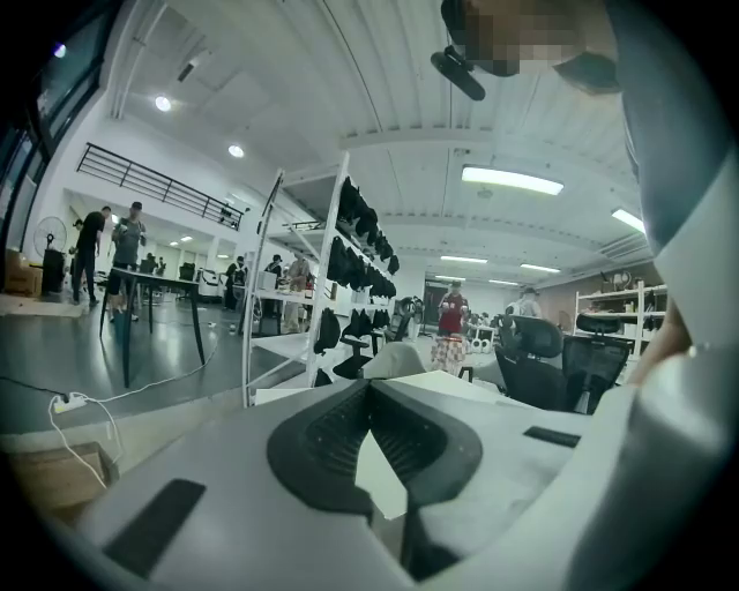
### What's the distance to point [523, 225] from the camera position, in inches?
About 104.5 inches

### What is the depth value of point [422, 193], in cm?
About 260.6 centimeters

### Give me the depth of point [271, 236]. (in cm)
About 115.6 centimeters

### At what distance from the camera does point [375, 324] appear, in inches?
About 82.1 inches

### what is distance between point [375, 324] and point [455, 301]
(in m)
About 1.732 meters

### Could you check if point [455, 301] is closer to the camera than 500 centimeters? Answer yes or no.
Yes

